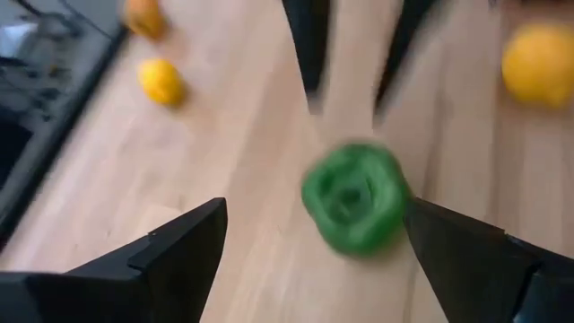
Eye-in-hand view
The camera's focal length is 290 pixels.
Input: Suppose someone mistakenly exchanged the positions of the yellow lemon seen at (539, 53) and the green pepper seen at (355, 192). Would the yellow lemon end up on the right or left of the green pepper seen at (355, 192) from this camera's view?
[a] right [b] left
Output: [b]
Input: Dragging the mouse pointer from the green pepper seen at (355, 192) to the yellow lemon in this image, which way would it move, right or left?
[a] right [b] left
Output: [a]
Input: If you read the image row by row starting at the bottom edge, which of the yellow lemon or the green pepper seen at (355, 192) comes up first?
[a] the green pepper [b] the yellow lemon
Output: [a]
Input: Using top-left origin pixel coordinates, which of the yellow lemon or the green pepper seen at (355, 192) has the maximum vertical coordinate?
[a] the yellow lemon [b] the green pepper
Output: [b]
